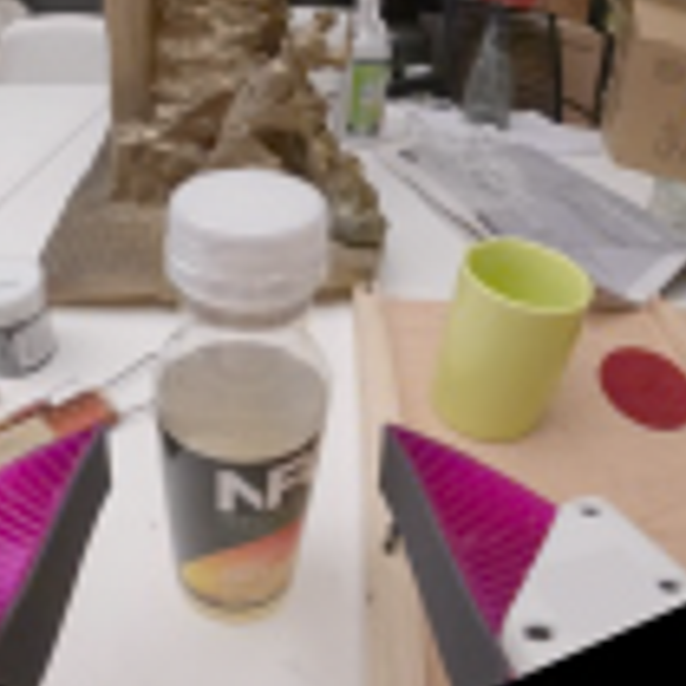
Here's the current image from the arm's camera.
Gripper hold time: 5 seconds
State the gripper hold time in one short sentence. The gripper hold time is 5 seconds.
Please verify whether the lens is less than 20 cm from the lidded jar located at 245,434. Reply YES or NO. YES
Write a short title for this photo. Gripper Approaching a Bottle
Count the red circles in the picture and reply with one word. One
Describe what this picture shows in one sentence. A gripper with magenta inner pads is positioned around a clear, white-capped bottle on a cluttered white table, with a yellow-green cup on a wooden board to the right and crumpled brown paper behind.
